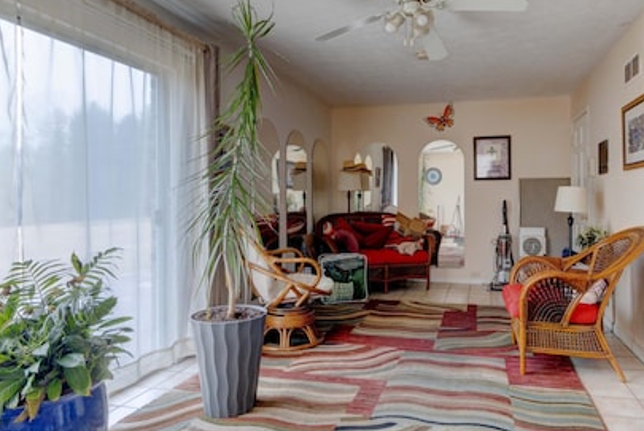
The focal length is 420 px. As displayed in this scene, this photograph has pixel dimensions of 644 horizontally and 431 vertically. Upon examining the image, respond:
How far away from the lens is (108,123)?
102 inches

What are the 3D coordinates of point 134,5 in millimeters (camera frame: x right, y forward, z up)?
(-1100, 2663, 1267)

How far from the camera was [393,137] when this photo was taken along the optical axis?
236 inches

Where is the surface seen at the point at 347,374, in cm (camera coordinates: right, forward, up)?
(19, 284, -106)

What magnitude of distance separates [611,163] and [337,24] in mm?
2655

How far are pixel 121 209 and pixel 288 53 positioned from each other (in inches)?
82.0

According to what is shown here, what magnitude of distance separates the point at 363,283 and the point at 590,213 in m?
2.55

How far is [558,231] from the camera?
17.2ft

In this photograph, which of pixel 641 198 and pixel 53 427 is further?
pixel 641 198

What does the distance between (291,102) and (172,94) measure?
6.78ft

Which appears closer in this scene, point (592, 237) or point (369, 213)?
point (592, 237)

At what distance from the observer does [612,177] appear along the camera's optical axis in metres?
3.39

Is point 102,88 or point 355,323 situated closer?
point 102,88

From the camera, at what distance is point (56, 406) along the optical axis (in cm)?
160

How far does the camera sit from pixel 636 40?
280cm

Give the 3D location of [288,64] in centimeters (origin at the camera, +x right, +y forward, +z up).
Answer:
(-31, 430, 154)

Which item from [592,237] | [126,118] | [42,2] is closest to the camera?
[42,2]

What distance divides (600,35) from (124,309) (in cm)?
402

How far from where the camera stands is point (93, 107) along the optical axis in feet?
8.19

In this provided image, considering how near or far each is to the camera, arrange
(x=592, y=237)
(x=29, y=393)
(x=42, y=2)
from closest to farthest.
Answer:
(x=29, y=393), (x=42, y=2), (x=592, y=237)

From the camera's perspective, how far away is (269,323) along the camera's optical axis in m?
3.25

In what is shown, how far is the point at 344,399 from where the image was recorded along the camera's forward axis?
2494 mm

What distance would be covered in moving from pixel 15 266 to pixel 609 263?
3.33 m
